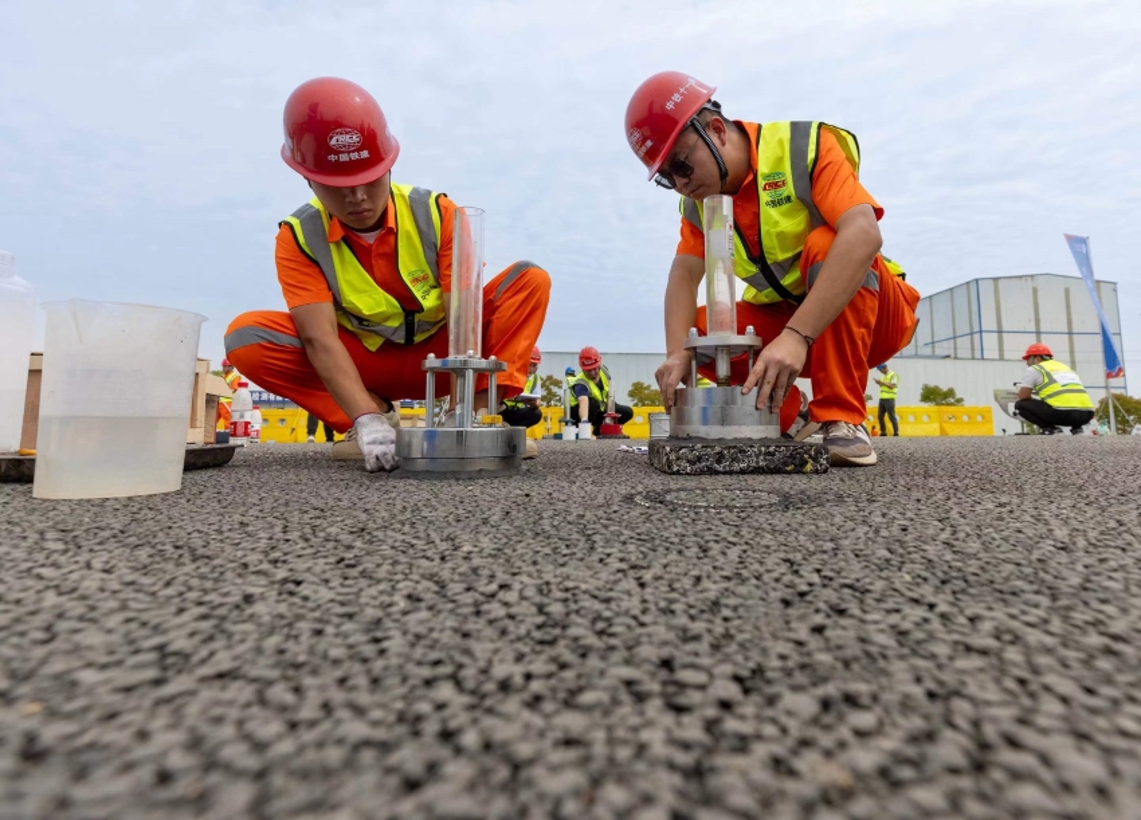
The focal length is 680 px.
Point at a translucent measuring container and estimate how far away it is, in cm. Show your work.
Pixel: (114, 399)
Edge pixels: (94, 497), (134, 305)
Size in pixels = √((134 − 94)² + (497 − 305)²) = 196 px
Actual size ≈ 24.5 cm
Depth = focal length × actual size / size in pixels = 680 × 24.5 / 196 = 85.0 cm
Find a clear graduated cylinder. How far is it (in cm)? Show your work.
Pixel: (720, 277)
Edge pixels: (718, 193), (724, 385)
Size in pixels = √((724 − 718)² + (385 − 193)²) = 192 px
Actual size ≈ 35.6 cm
Depth = focal length × actual size / size in pixels = 680 × 35.6 / 192 = 126.1 cm
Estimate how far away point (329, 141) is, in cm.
116.9
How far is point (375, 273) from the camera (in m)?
1.358
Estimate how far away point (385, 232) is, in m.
1.321
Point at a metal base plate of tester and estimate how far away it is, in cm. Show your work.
Pixel: (459, 451)
Edge pixels: (396, 452), (525, 450)
Size in pixels = √((525 − 396)² + (452 − 450)²) = 129 px
Actual size ≈ 20.5 cm
Depth = focal length × actual size / size in pixels = 680 × 20.5 / 129 = 108.1 cm
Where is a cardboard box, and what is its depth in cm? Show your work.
Pixel: (32, 403)
Edge pixels: (27, 448), (36, 353)
Size in pixels = √((36 − 27)² + (448 − 353)²) = 95 px
Actual size ≈ 18.0 cm
Depth = focal length × actual size / size in pixels = 680 × 18.0 / 95 = 128.8 cm
